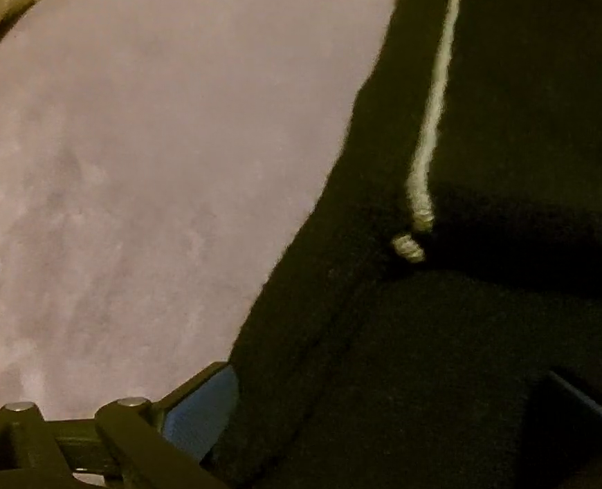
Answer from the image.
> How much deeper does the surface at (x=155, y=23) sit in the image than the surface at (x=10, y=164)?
about 6.3cm
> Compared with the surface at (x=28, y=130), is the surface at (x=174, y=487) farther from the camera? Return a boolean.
false
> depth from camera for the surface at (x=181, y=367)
about 17.7cm
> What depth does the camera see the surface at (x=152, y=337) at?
about 18.7cm
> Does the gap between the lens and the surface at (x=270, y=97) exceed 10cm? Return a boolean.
true
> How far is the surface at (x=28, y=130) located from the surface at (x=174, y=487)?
about 27.2cm
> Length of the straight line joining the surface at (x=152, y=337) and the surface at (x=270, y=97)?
about 13.4cm
